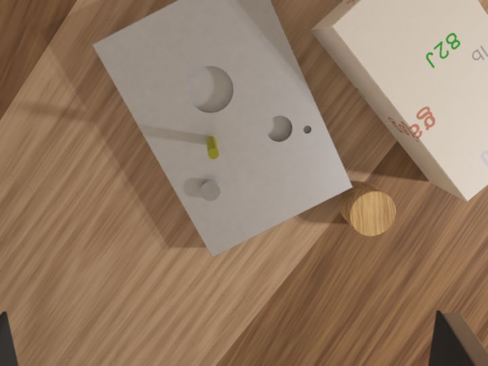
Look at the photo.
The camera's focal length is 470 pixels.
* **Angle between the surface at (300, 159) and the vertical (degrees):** 90
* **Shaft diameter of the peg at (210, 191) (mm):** 15
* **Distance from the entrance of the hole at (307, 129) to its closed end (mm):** 5
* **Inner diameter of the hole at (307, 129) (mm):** 6
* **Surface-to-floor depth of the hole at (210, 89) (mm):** 8
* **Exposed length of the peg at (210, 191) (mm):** 7
